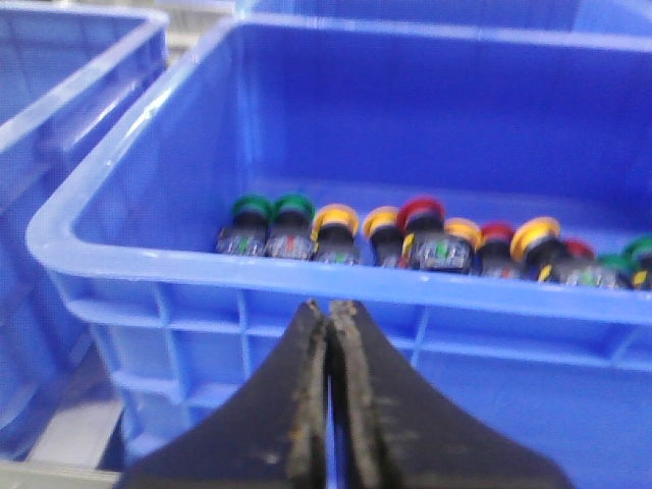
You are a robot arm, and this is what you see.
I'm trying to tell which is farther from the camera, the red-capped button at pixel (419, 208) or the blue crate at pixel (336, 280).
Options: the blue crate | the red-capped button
the red-capped button
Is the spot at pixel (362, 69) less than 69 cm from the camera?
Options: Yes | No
Yes
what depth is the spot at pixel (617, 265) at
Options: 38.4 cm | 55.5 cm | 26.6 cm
38.4 cm
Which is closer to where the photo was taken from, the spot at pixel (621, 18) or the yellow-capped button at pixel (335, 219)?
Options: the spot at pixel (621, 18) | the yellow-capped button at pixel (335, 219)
the yellow-capped button at pixel (335, 219)
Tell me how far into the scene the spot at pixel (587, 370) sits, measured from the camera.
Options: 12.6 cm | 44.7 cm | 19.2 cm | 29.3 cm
19.2 cm
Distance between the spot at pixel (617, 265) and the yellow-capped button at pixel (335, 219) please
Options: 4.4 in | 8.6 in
8.6 in
